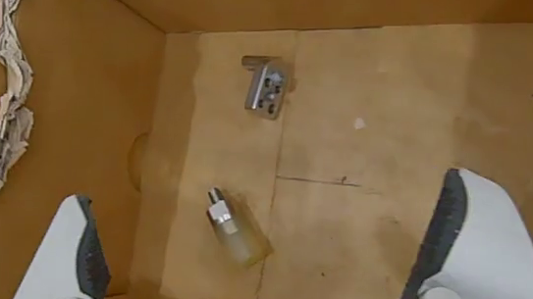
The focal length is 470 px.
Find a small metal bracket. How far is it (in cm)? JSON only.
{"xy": [263, 85], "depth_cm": 31.9}
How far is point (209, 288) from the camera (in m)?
0.345
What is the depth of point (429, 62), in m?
0.299
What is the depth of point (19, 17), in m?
0.256
